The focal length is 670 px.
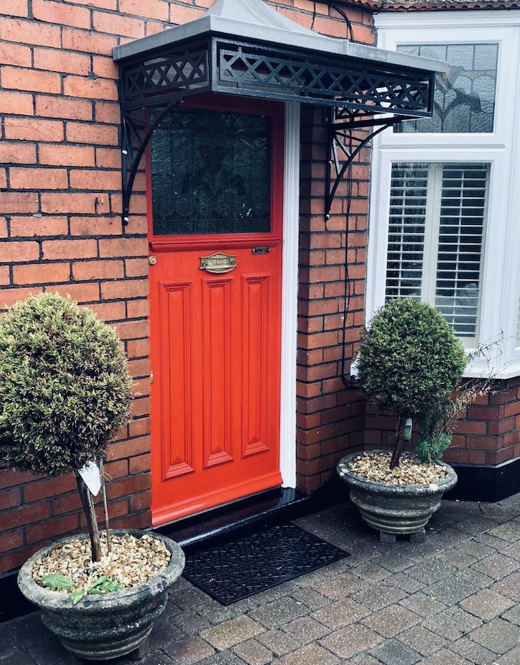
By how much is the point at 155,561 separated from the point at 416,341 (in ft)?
6.31

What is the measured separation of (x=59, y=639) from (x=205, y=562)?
3.58 ft

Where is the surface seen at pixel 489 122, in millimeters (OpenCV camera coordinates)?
(1521, -1391, 4446)

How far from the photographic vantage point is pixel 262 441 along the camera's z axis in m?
4.44

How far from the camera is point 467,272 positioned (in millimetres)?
4669

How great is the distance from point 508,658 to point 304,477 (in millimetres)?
1700

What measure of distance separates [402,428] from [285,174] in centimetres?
174

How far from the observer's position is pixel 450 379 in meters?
3.95

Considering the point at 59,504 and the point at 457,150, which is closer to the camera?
the point at 59,504

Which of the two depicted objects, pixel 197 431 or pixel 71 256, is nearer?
pixel 71 256

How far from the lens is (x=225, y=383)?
13.7ft

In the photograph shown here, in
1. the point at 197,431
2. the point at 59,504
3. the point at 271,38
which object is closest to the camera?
the point at 271,38

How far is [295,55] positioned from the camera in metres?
3.00

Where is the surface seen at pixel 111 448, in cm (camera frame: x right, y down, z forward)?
(-77, 60, 348)

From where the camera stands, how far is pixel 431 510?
403cm

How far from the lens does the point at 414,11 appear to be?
169 inches

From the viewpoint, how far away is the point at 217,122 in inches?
153

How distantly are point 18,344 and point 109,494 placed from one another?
4.04ft

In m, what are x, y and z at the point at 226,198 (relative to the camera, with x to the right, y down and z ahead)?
(-0.20, -0.81, 4.00)

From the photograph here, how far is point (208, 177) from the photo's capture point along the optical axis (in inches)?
153

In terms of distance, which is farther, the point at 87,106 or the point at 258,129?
the point at 258,129

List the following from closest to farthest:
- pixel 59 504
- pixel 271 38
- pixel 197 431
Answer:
pixel 271 38
pixel 59 504
pixel 197 431

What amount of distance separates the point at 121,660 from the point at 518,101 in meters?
3.99
